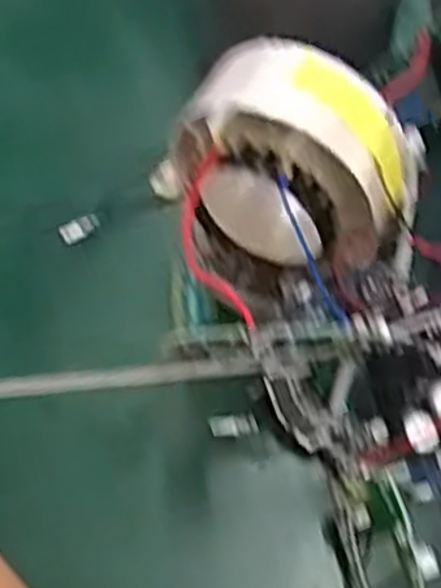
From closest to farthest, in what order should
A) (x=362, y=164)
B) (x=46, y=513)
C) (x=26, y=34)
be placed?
(x=362, y=164) < (x=46, y=513) < (x=26, y=34)

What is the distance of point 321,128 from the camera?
10.52 inches

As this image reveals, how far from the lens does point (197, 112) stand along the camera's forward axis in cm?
28.3

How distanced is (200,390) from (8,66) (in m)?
0.17

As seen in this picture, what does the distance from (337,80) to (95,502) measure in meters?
0.17

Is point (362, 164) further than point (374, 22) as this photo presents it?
No

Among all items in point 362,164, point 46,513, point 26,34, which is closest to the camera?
point 362,164

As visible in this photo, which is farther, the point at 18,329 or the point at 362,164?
the point at 18,329

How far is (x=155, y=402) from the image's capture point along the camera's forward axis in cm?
34.6

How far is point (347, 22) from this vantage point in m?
0.34

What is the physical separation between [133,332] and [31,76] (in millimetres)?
130

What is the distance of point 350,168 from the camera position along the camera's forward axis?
273 millimetres

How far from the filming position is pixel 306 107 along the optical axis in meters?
0.27

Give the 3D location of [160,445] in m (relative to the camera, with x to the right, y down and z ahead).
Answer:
(-0.021, 0.053, 0.343)

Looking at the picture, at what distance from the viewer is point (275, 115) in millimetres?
266

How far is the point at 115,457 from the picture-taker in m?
0.34

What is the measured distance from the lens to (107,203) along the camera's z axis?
0.38 m

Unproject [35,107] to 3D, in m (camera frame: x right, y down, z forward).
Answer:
(-0.076, -0.077, 0.422)

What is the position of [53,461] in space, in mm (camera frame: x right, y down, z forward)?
(-58, 58, 344)

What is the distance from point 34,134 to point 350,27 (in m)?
0.14

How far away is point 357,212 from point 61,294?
0.13 m
